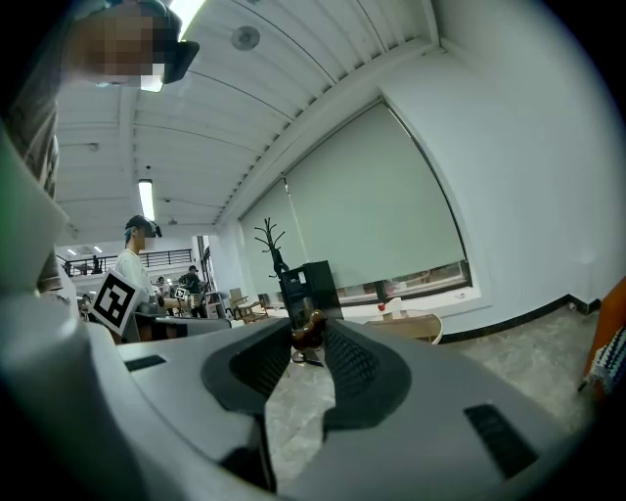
Depth-wise, of pixel (207, 204) and pixel (383, 307), the nearer is pixel (383, 307).
Pixel (318, 328) is at a depth of 10 centimetres.
Measured from the camera, the low round table at (416, 324) is 95 centimetres away.
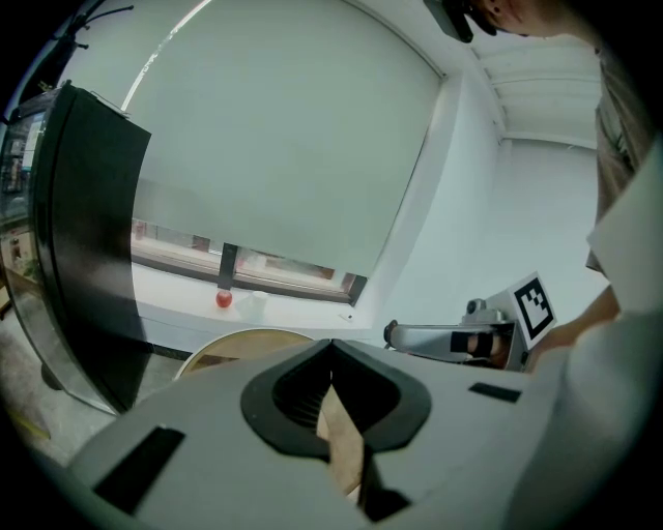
Depth-wise, of pixel (266, 378) and pixel (298, 228), the nearer is pixel (266, 378).
Pixel (311, 282) is at a depth of 121 centimetres.
Measured from the camera, pixel (262, 208) is 69 centimetres away.
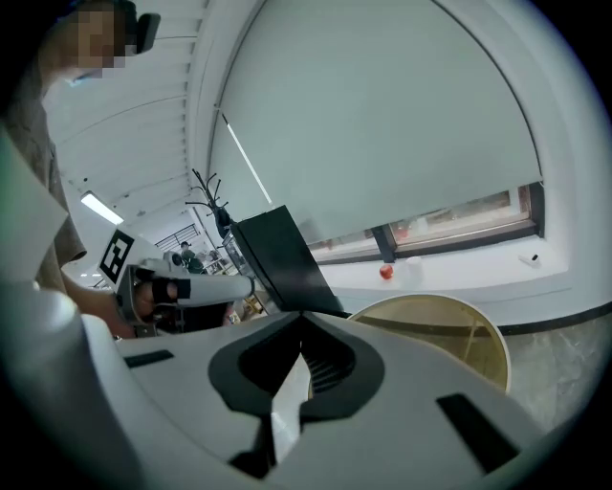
Depth-wise, of pixel (281, 207) and pixel (404, 281), the nearer is pixel (404, 281).
Pixel (308, 211) is at a depth of 111 centimetres.
Measured from the camera, the red ball at (385, 271) is 76 centimetres away.
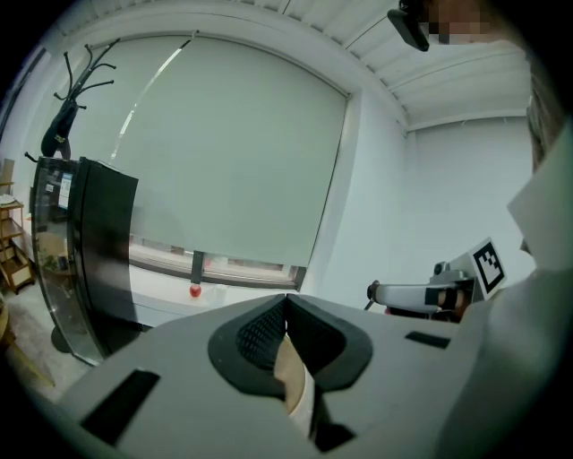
The pale blind at (223, 151) is at a depth of 79 centimetres.
Measured from the camera, pixel (284, 280) is 131 centimetres away.
